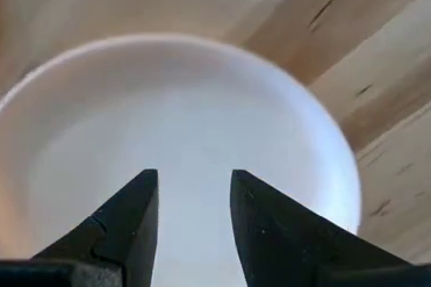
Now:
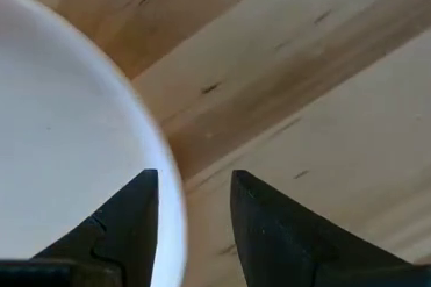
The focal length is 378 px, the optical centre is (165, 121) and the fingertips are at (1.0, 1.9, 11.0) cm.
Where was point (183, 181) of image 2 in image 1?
[354, 154]
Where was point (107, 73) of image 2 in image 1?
[284, 85]
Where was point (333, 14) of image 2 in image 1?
out of view
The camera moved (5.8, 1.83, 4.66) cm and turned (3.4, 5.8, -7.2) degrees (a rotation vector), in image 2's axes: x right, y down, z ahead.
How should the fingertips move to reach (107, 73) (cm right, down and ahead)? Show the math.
In image 1: (284, 85)
Lens distortion: small
Corrected for the turn = (284, 85) rotated by (-3.4, -5.8, 7.2) degrees = (245, 121)
Shift in x = 245 − 107 = 138 px
Pixels from centre = 245 − 165 = 80 px
Depth = (focal length × move right − pixels from centre × move ahead) / shift = (378 × 5.8 − 80 × 4.66) / 138 = (2192.4 − 372.8) / 138 = 1819.6 / 138 = 13.2 cm
Right of the camera = (x − centre x) × depth / focal length = (107 − 165) × 13.2 / 378 = -2.0 cm
Down from the camera = (y − centre y) × depth / focal length = (73 − 121) × 13.2 / 378 = -1.7 cm
Offset = (right, down, depth) − fingertips = (-2.0, -1.7, 13.2) − (1.0, 1.9, 11.0) = (-3.0, -3.6, 2.2) cm
Between the fingers? no
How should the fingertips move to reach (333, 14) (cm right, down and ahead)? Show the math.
In image 1: out of view, so can't triangulate
Depth ≈ 12.6 cm
Right of the camera = (x − centre x) × depth / focal length = (333 − 165) × 12.6 / 378 = 5.6 cm
Down from the camera = (y − centre y) × depth / focal length = (14 − 121) × 12.6 / 378 = -3.6 cm
Offset = (right, down, depth) − fingertips = (5.6, -3.6, 12.6) − (1.0, 1.9, 11.0) = (4.6, -5.5, 1.6) cm
Between the fingers? no
